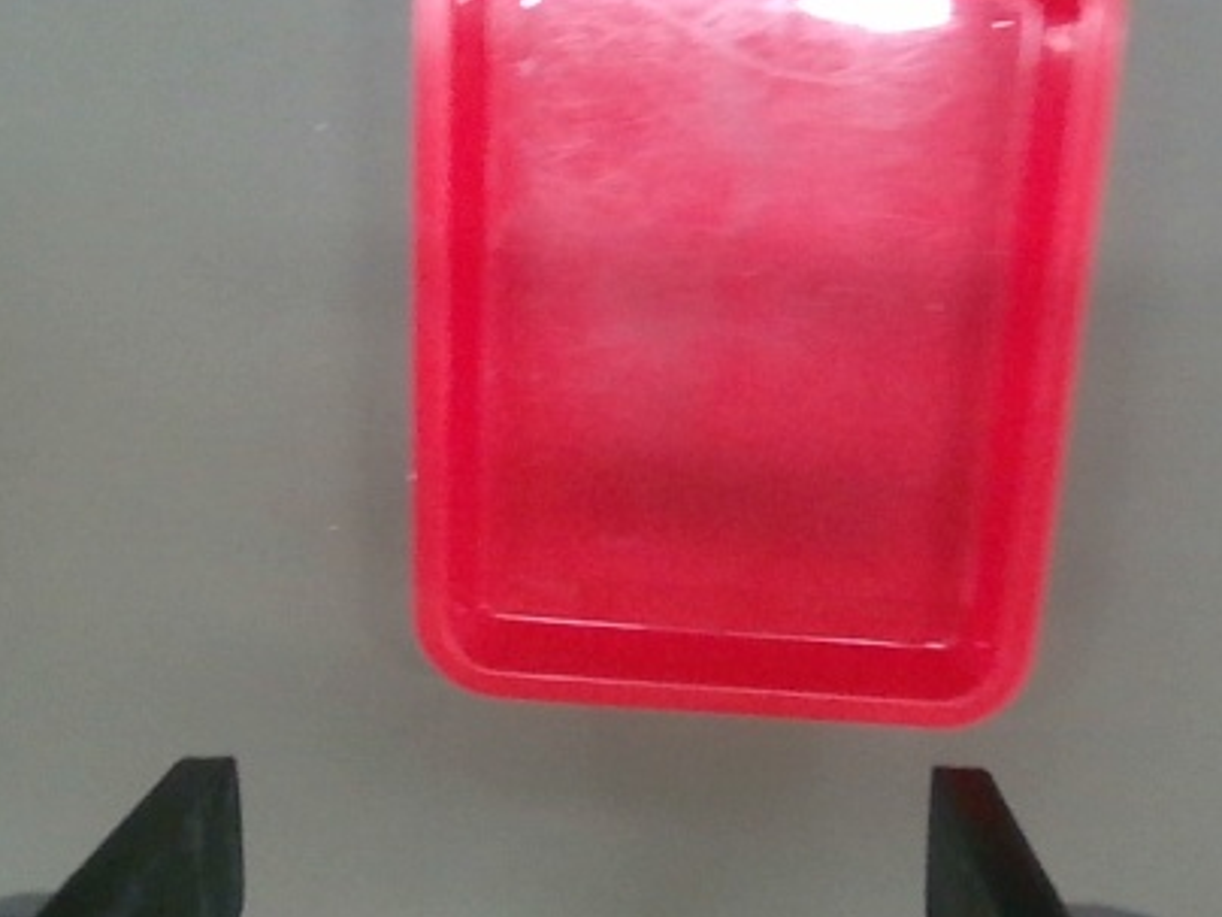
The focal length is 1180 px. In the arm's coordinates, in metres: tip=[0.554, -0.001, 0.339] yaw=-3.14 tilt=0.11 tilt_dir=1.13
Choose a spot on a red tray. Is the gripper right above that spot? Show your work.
Red tray: at (763, 155)
Where the gripper would land: (675, 336)
Gap right in the image ≈ 0.036 m
Gap up in the image ≈ 0.075 m
Image right, in the arm's axes = (cos(yaw), sin(yaw)) = (cos(-3.14), sin(-3.14)) = (-1.000, -0.002)
Image up, in the arm's axes = (-sin(yaw), cos(yaw)) = (0.002, -1.000)
Move = gap right * image right + gap up * image up = 0.036 * (-1.000, -0.002) + 0.075 * (0.002, -1.000) = (-0.036, -0.075) m
Target = tip + move = (0.554, -0.001) + (-0.036, -0.075) = (0.518, -0.076) m
Length of the move = sqrt((-0.036)^2 + (-0.075)^2) = 0.083 m
Lined up (within 0.02 m)? 0.083 >= 0.02, so no
